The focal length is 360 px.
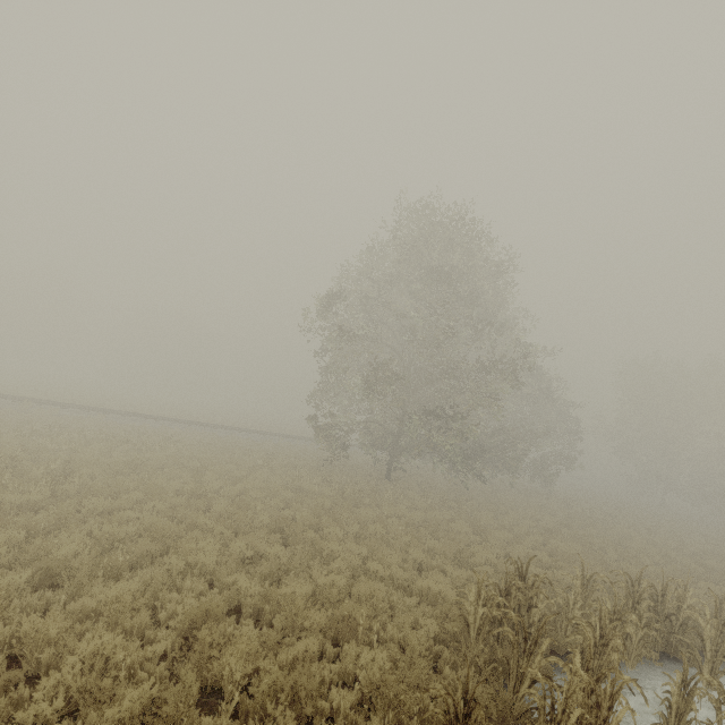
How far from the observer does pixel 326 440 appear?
914 inches

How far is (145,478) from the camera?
45.3ft

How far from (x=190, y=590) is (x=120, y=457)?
10.6m

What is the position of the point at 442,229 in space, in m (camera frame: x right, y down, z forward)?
(4.32, -7.21, 19.62)

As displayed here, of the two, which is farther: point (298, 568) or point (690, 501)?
point (690, 501)

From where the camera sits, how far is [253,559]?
368 inches

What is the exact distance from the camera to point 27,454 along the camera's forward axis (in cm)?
1316

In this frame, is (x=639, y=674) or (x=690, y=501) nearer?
(x=639, y=674)

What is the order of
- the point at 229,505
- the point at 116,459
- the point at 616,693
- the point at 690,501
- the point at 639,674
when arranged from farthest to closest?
1. the point at 690,501
2. the point at 116,459
3. the point at 229,505
4. the point at 639,674
5. the point at 616,693

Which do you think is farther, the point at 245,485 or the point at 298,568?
the point at 245,485

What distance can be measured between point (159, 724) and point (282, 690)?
155cm

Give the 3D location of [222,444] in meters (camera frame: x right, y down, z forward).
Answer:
(-9.08, 5.33, 23.52)

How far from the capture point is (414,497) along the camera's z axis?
2028 cm

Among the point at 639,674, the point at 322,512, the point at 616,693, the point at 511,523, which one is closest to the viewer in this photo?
the point at 616,693

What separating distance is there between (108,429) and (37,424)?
314cm

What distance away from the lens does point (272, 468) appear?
19828mm

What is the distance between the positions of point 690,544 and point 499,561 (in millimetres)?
18803

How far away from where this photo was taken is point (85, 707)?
4305 mm
